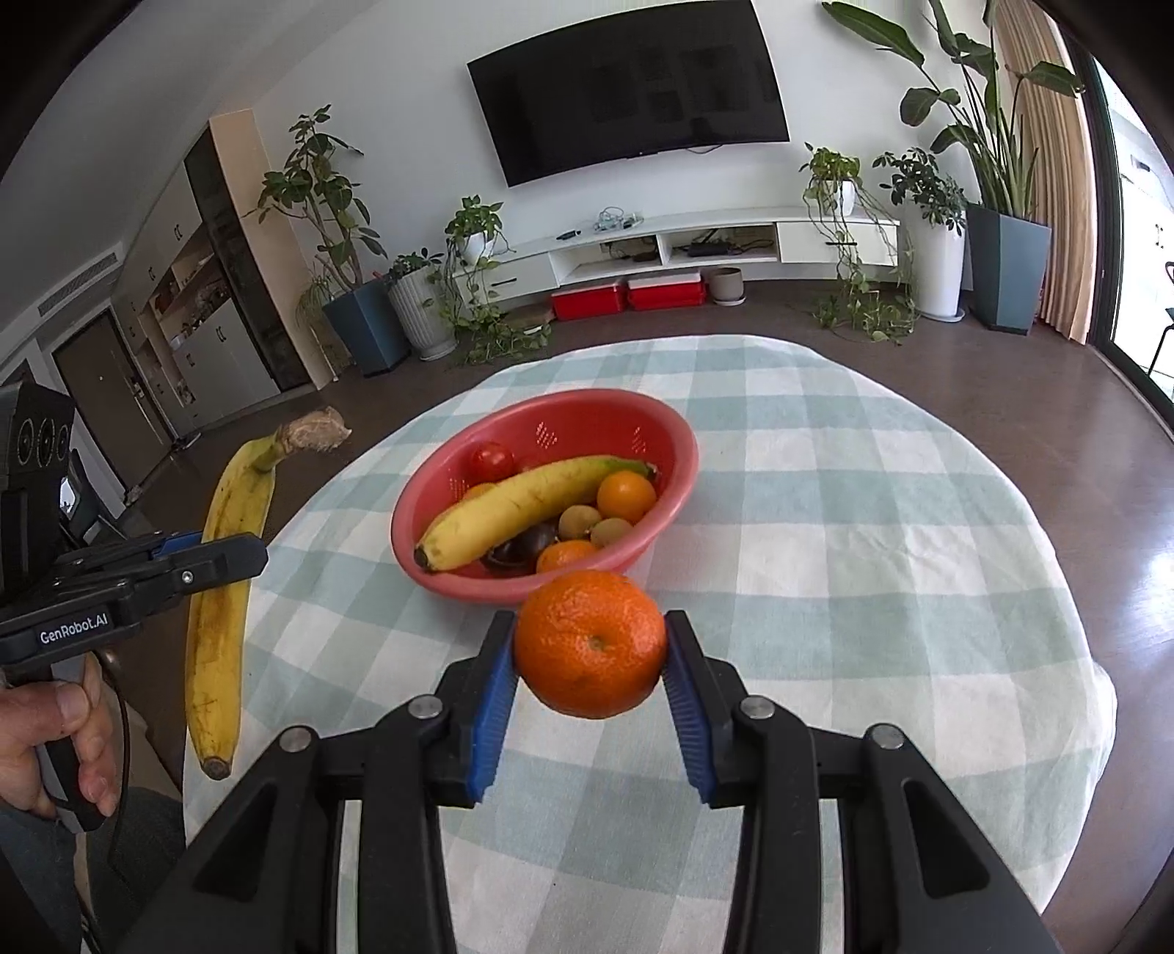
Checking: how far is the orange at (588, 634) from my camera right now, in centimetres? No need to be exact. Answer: 10 centimetres.
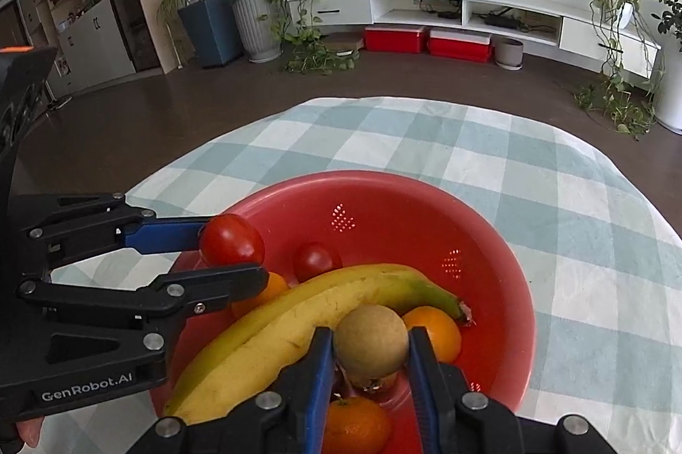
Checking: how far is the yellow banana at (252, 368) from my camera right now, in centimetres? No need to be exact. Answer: 13 centimetres.
